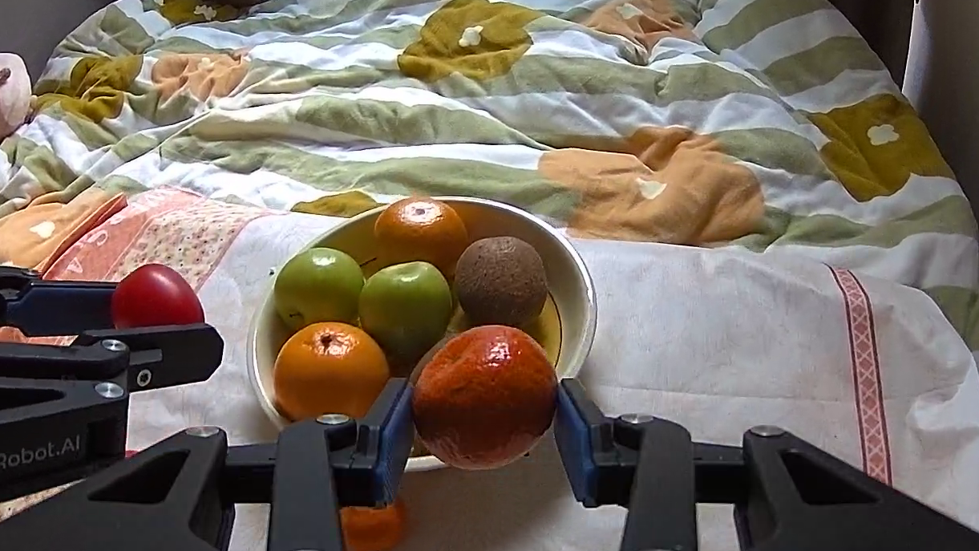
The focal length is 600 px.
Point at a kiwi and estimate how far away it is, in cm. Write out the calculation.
Pixel: (499, 281)
Edges: (455, 281), (546, 281)
Size in the image = 546 - 455 = 91 px
Actual size ≈ 5.2 cm
Distance = focal length * actual size / size in the image = 600 * 5.2 / 91 = 34.3 cm
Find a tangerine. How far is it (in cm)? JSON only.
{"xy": [330, 367], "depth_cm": 28.6}
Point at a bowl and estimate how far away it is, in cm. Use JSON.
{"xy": [575, 331], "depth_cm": 32.3}
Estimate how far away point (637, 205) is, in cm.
69.4
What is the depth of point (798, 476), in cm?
7.8
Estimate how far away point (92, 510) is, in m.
0.06
